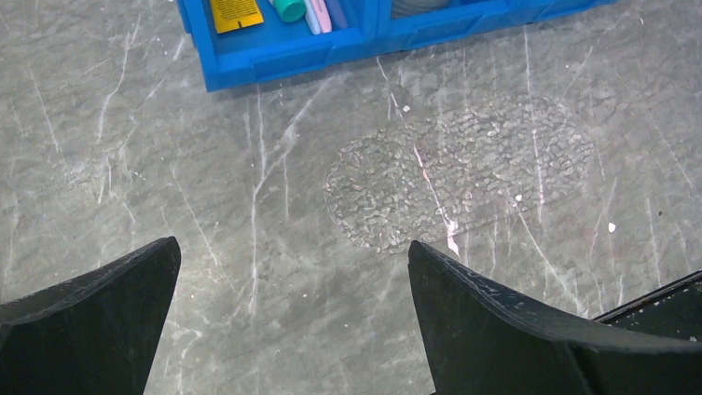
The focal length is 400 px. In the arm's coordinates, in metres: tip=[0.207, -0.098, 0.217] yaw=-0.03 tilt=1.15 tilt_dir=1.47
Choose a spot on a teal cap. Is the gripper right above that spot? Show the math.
Teal cap: at (288, 4)
Going straight down, the gripper lands at: (263, 281)
Gap right in the picture ≈ 0.011 m
Gap up in the picture ≈ 0.252 m
Picture right, in the arm's axes = (cos(yaw), sin(yaw)) = (cos(-0.03), sin(-0.03)) = (1.000, -0.030)
Picture up, in the arm's axes = (-sin(yaw), cos(yaw)) = (0.030, 1.000)
Move = gap right × picture right + gap up × picture up = 0.011 × (1.000, -0.030) + 0.252 × (0.030, 1.000) = (0.019, 0.252) m
Target = tip + move = (0.207, -0.098) + (0.019, 0.252) = (0.226, 0.154) m
Distance to move = √(0.019² + 0.252²) = 0.253 m
Lined up (within 0.02 m)? 0.253 ≥ 0.02, so no
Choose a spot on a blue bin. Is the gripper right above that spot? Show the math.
Blue bin: at (272, 50)
Going straight down, the gripper lands at: (263, 281)
Gap right in the picture ≈ -0.003 m
Gap up in the picture ≈ 0.185 m
Picture right, in the arm's axes = (cos(yaw), sin(yaw)) = (cos(-0.03), sin(-0.03)) = (1.000, -0.030)
Picture up, in the arm's axes = (-sin(yaw), cos(yaw)) = (0.030, 1.000)
Move = gap right × picture right + gap up × picture up = -0.003 × (1.000, -0.030) + 0.185 × (0.030, 1.000) = (0.003, 0.185) m
Target = tip + move = (0.207, -0.098) + (0.003, 0.185) = (0.210, 0.087) m
Distance to move = √(0.003² + 0.185²) = 0.185 m
Lined up (within 0.02 m)? 0.185 ≥ 0.02, so no
